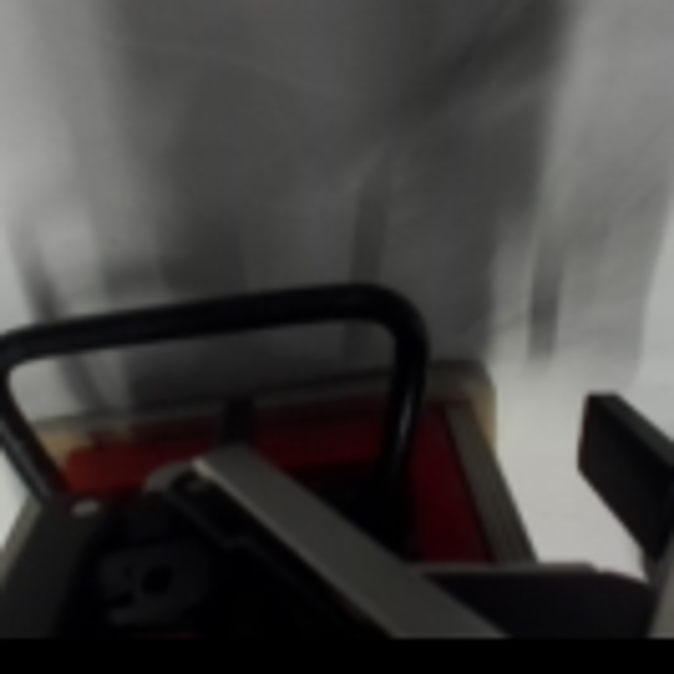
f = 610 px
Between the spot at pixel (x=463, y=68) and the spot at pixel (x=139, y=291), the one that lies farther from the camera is the spot at pixel (x=139, y=291).
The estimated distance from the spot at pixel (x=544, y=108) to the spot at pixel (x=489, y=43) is 0.9 inches.
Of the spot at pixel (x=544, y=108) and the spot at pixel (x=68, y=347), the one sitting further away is the spot at pixel (x=544, y=108).
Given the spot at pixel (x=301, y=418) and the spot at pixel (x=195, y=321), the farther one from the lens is the spot at pixel (x=301, y=418).
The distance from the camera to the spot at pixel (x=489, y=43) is 5.9 inches.
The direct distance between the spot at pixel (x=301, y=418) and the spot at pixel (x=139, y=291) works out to 2.4 inches.
